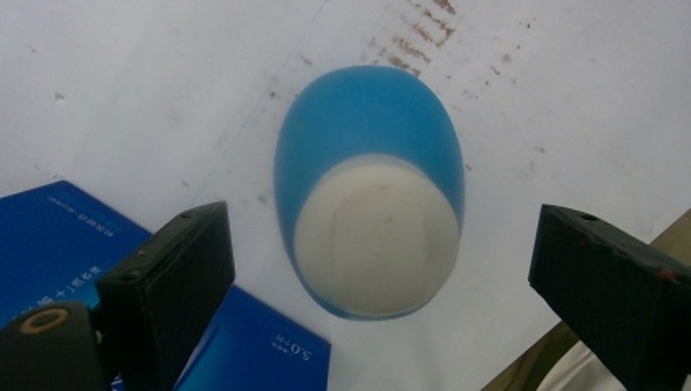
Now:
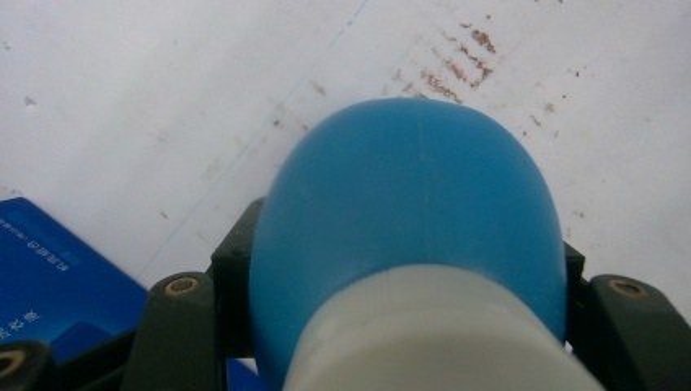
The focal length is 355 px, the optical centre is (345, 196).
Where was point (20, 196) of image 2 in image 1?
[62, 179]
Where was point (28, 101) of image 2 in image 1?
[57, 96]
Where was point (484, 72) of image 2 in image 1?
[447, 32]
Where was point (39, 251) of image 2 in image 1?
[88, 222]
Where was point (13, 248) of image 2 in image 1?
[68, 220]
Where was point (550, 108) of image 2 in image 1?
[506, 58]
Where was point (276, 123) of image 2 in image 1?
[272, 94]
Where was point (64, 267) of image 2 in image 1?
[110, 234]
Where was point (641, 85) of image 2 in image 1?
[584, 30]
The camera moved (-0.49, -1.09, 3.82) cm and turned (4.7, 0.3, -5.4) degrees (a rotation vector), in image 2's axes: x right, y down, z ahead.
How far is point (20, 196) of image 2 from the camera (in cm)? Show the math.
In image 1: (62, 179)
Lens distortion: small
Without the rotation = (62, 179) rotated by (-4.7, -0.3, 5.4) degrees = (61, 181)
Disparity in x = 61 - 20 = 41 px
Pixels from centre = 61 - 345 = -284 px
Depth = (focal length * move right - pixels from centre * move ahead) / disparity = (355 * (-0.49) - (-284) * 3.82) / 41 = (-173.95 - (-1084.88)) / 41 = 910.93 / 41 = 22.2 cm
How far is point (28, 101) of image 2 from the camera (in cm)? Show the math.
In image 1: (57, 96)
Lens distortion: small
Without the rotation = (57, 96) rotated by (-4.7, -0.3, 5.4) degrees = (70, 100)
Disparity in x = 70 - 28 = 42 px
Pixels from centre = 70 - 345 = -275 px
Depth = (focal length * move right - pixels from centre * move ahead) / disparity = (355 * (-0.49) - (-275) * 3.82) / 42 = (-173.95 - (-1050.5)) / 42 = 876.55 / 42 = 20.9 cm
